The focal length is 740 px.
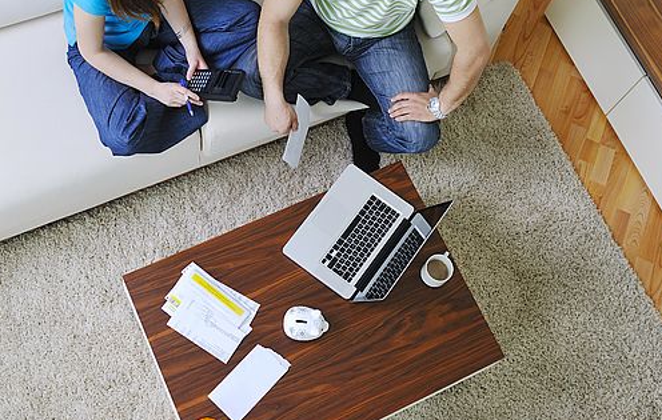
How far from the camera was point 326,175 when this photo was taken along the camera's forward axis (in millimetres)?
2432

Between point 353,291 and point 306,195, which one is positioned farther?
point 306,195

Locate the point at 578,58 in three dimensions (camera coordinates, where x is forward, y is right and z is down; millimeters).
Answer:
(2539, 871, -534)

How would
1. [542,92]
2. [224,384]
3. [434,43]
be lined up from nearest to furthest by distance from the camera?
1. [224,384]
2. [434,43]
3. [542,92]

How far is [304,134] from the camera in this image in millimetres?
2117

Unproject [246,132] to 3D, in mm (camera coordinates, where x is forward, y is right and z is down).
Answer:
(2162, -244, -226)

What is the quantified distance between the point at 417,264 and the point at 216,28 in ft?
2.79

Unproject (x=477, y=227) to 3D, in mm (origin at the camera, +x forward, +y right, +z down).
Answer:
(2398, 478, 56)

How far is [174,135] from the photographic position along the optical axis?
2069 mm

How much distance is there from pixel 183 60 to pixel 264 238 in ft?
1.80

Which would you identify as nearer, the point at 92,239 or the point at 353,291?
the point at 353,291

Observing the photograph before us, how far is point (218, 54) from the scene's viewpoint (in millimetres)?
2078

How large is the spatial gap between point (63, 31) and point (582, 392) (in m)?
1.88

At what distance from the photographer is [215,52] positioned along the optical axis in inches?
81.7

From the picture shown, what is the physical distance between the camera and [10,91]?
2.09 m

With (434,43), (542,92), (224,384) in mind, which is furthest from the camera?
(542,92)

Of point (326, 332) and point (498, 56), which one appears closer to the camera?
point (326, 332)

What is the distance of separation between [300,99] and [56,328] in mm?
996

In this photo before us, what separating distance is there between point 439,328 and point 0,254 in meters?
1.35

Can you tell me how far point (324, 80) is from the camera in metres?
2.14

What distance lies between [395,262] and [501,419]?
0.68 metres

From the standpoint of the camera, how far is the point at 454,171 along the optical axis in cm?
246

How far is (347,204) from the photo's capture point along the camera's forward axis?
6.45 feet
